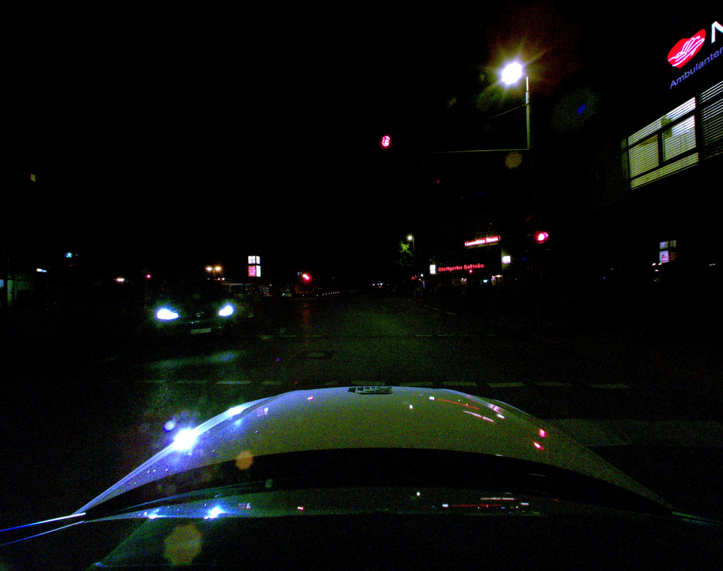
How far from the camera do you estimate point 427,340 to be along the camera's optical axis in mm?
7493

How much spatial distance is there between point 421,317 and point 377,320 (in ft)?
7.98

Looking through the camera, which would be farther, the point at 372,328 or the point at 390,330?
the point at 372,328

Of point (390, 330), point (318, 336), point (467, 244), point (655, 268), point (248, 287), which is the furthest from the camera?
point (248, 287)

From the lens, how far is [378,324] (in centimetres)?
1069

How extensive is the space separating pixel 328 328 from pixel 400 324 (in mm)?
2846

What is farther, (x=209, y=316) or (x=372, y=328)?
(x=372, y=328)

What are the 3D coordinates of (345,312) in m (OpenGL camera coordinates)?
(-1.22, -1.68, -15.87)

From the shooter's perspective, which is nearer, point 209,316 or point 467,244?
point 209,316

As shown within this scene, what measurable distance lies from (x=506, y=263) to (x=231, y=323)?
109 ft

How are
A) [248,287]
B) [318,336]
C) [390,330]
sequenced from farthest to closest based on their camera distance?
1. [248,287]
2. [390,330]
3. [318,336]

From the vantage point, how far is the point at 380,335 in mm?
8321

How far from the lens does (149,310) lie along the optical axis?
2194 centimetres

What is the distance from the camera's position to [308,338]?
8.08 m

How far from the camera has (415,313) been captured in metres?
14.7

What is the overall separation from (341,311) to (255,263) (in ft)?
58.0

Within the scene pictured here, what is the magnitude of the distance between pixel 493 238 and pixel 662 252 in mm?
20414

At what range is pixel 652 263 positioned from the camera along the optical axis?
13.7 metres

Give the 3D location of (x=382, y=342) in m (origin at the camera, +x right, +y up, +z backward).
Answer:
(0.43, -1.56, -7.28)

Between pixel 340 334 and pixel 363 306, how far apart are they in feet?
41.0

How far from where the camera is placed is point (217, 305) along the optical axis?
814 centimetres

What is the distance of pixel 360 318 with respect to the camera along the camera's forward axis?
509 inches

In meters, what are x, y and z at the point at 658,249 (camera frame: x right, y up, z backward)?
(14.58, 1.71, -13.48)
